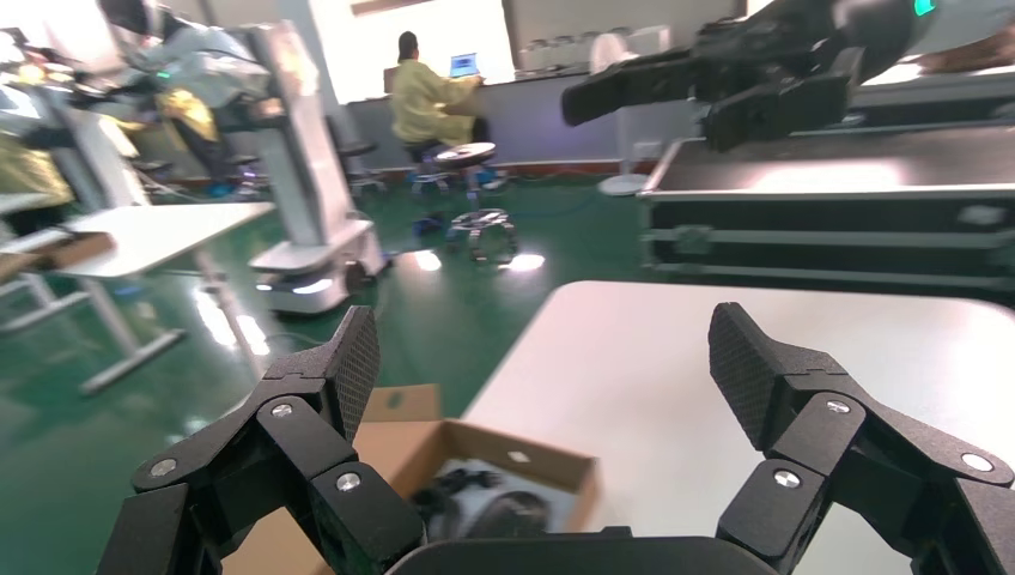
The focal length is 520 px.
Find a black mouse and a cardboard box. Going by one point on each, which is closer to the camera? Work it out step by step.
Black mouse: at (516, 514), depth: about 48.6 cm
Cardboard box: at (407, 442), depth: about 56.5 cm
Compare the depths: 48.6 < 56.5
Answer: black mouse
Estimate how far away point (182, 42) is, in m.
1.721
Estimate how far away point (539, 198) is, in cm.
364.3
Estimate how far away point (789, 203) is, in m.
1.651
